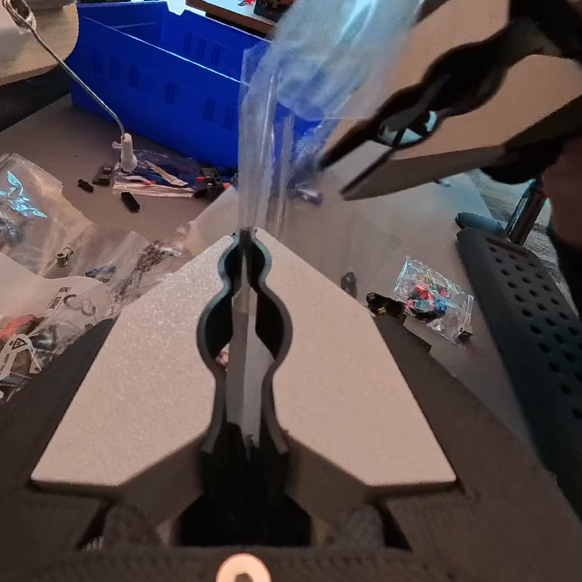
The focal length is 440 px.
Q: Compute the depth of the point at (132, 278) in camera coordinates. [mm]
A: Around 311 mm.
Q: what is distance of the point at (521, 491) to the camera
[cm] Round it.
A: Around 7 cm.
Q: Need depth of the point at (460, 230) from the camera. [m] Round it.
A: Around 0.54 m.
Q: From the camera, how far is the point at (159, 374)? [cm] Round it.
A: Around 8 cm.
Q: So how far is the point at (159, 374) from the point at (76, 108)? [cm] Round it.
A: Around 53 cm.
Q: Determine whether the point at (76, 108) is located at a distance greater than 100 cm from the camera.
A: No.
